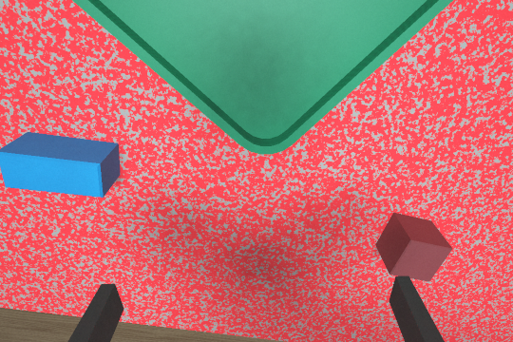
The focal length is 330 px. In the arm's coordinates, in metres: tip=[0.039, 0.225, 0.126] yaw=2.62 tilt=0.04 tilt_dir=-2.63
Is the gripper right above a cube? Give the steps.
Cube: pixel (412, 247)
Spot straight below the gripper: (256, 146)
Gap right in the picture ≈ 0.118 m
Gap up in the picture ≈ -0.071 m
Picture right, in the arm's axes = (cos(yaw), sin(yaw)) = (cos(2.62), sin(2.62)) = (-0.867, 0.498)
Picture up, in the arm's axes = (-sin(yaw), cos(yaw)) = (-0.498, -0.867)
Move = gap right * picture right + gap up * picture up = 0.118 * (-0.867, 0.498) + (-0.071) * (-0.498, -0.867) = (-0.067, 0.120) m
Goal = tip + move = (0.039, 0.225) + (-0.067, 0.120) = (-0.028, 0.345) m
Length of the move = sqrt((-0.067)^2 + 0.120^2) = 0.137 m
Lined up (within 0.02 m)? 0.137 >= 0.02, so no
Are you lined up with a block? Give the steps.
Block: pixel (60, 164)
Spot straight below the gripper: (256, 146)
Gap right in the picture ≈ -0.121 m
Gap up in the picture ≈ 0.006 m (measured parallel to the ground, though from here the point appears below the landing spot)
Picture right, in the arm's axes = (cos(yaw), sin(yaw)) = (cos(2.62), sin(2.62)) = (-0.867, 0.498)
Picture up, in the arm's axes = (-sin(yaw), cos(yaw)) = (-0.498, -0.867)
Move = gap right * picture right + gap up * picture up = -0.121 * (-0.867, 0.498) + 0.006 * (-0.498, -0.867) = (0.102, -0.065) m
Goal = tip + move = (0.039, 0.225) + (0.102, -0.065) = (0.141, 0.160) m
Length of the move = sqrt(0.102^2 + (-0.065)^2) = 0.121 m
Lined up (within 0.02 m)? 0.121 >= 0.02, so no
